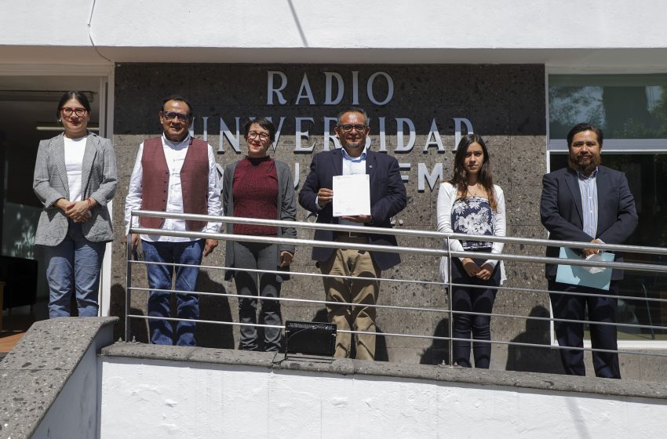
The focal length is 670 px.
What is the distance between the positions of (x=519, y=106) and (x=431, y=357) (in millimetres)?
2576

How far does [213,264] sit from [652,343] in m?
4.30

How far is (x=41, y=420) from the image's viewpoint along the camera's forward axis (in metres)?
3.38

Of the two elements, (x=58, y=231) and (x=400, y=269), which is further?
(x=400, y=269)

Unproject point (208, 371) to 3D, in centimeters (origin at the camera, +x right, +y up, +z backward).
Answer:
(-77, -94, -410)

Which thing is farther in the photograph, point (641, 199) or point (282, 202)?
point (641, 199)

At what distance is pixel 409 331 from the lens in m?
6.33

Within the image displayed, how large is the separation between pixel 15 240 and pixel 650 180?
11.3m

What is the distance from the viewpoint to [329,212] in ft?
15.8

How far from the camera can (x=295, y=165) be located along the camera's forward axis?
6.44m

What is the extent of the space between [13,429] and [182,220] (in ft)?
6.69

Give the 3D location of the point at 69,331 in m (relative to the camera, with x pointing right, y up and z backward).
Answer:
(-1.61, -0.69, -4.07)

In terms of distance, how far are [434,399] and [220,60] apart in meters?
3.96

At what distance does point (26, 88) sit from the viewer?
7.54 m

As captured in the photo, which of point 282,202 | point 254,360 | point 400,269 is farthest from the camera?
point 400,269

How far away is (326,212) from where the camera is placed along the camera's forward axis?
4.82m

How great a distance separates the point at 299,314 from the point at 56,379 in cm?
297

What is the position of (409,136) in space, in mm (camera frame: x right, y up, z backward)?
(733, 809, -6461)

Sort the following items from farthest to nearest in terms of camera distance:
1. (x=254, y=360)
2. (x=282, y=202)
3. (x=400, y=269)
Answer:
(x=400, y=269) → (x=282, y=202) → (x=254, y=360)

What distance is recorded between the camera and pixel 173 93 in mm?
6520

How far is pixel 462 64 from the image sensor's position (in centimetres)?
653

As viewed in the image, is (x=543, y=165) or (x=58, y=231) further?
(x=543, y=165)

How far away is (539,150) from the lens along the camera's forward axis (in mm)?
6465
